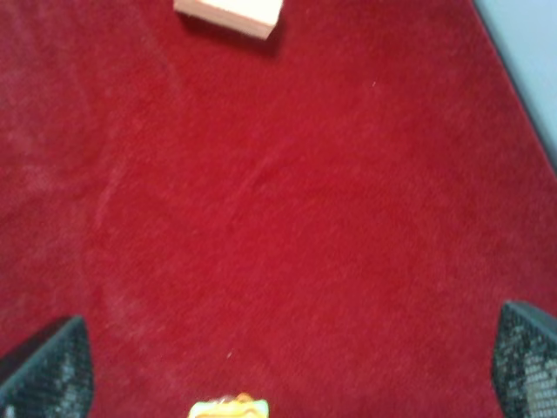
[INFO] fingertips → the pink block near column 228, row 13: 275 mm.
